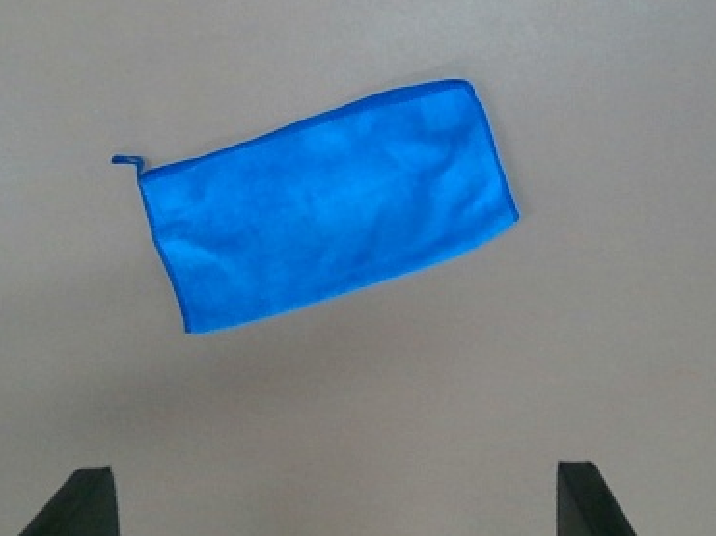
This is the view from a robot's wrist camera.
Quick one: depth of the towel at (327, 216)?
24.8 inches.
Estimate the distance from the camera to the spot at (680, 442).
25.8 inches.
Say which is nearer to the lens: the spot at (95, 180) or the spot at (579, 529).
The spot at (579, 529).
